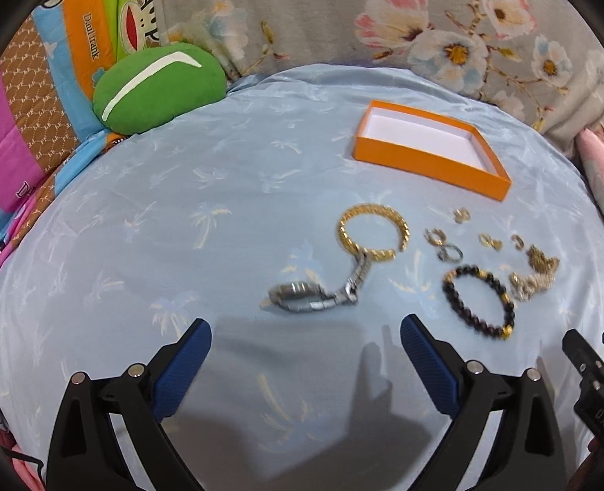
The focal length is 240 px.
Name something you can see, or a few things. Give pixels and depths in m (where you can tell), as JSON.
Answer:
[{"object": "empty orange box", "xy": [430, 150]}, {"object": "gold chain bangle", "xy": [370, 231]}, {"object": "silver watch", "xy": [304, 297], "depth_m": 0.141}, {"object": "green cushion", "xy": [154, 92], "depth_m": 0.394}, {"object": "dark bead bracelet", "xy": [476, 299]}]

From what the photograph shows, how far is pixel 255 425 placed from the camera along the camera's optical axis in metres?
0.100

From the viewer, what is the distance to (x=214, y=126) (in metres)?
0.378

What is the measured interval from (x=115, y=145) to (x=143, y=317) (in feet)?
1.675

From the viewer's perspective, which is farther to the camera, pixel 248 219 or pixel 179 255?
pixel 248 219

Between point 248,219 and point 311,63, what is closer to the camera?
point 248,219

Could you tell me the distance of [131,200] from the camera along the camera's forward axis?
23.9 cm

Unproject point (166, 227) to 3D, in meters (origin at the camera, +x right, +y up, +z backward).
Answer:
(-0.129, 0.017, -0.203)

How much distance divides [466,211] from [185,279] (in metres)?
0.269

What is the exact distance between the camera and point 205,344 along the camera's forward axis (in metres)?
0.106

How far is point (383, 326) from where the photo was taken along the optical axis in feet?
0.451

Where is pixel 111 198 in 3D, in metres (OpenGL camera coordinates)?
(-0.260, 0.065, -0.249)

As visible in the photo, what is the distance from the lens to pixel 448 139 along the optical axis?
33.9cm

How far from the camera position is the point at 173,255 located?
0.590ft

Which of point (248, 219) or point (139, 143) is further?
point (139, 143)

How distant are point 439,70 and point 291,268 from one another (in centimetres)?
63.5

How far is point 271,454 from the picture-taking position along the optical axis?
0.291ft

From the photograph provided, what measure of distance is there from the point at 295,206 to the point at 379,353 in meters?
0.142
